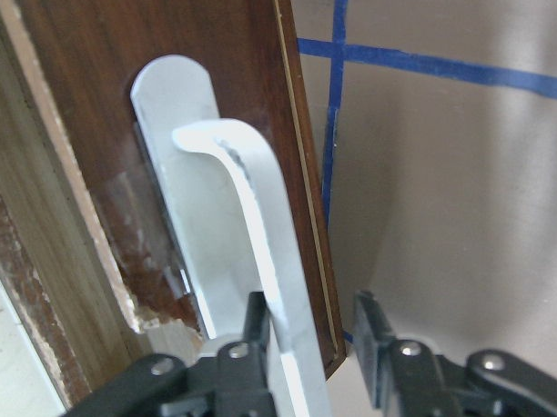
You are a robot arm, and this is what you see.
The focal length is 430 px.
### How far is point (303, 340) from me, looking through this camera, in centimetres?
14.7 cm.

### How far is the handle at (247, 212) from me, looking through this camera, in centimetres?
13.3 cm.

### How far is point (546, 163) from me, looking through this camera, in centimetres?
21.0 cm.

